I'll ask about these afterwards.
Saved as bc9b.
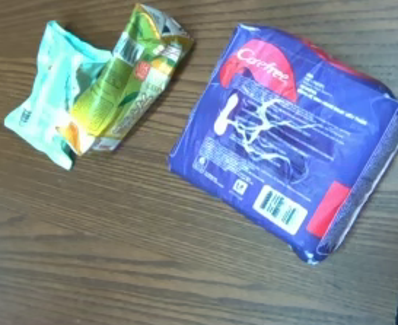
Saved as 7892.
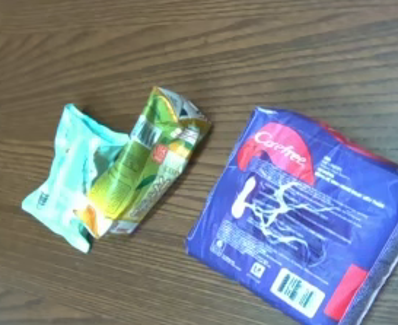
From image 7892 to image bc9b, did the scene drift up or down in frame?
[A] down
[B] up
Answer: [B] up
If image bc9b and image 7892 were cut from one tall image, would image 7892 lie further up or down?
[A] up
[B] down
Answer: [A] up
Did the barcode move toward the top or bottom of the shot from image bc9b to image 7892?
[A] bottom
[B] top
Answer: [A] bottom
